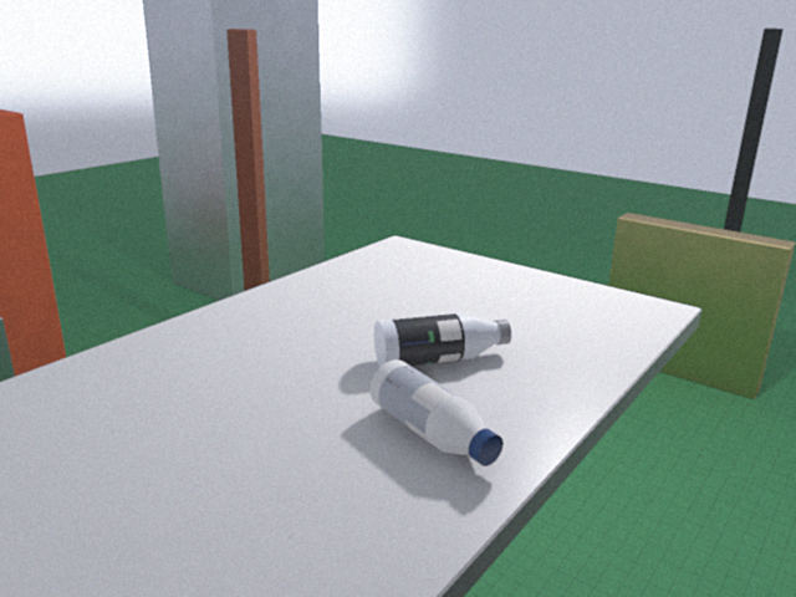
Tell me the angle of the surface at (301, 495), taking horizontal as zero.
0 deg
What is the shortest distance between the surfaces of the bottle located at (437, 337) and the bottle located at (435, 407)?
4.8 centimetres
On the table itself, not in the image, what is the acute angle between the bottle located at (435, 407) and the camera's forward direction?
38 deg
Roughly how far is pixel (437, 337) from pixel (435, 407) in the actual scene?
15.7 centimetres
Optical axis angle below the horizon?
22 deg
